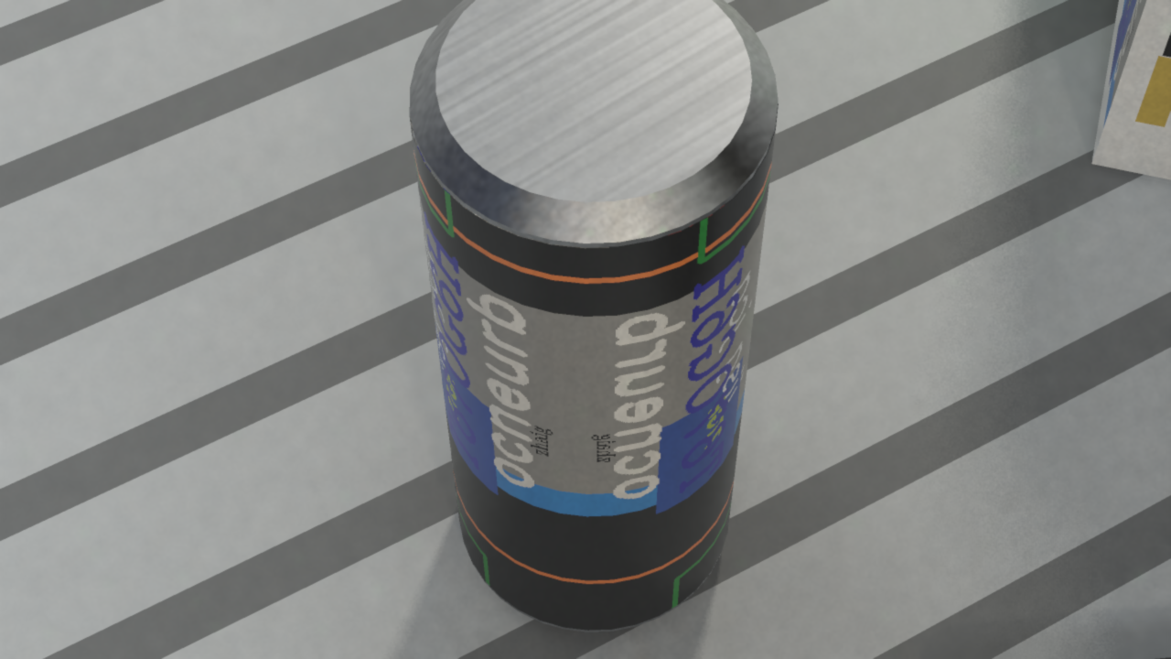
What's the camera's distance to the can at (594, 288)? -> about 281 millimeters
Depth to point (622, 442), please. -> about 318 millimeters
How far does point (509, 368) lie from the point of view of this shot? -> about 305 millimeters
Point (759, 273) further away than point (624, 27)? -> yes
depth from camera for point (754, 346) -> about 417 millimeters
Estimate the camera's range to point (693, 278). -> about 286 millimeters
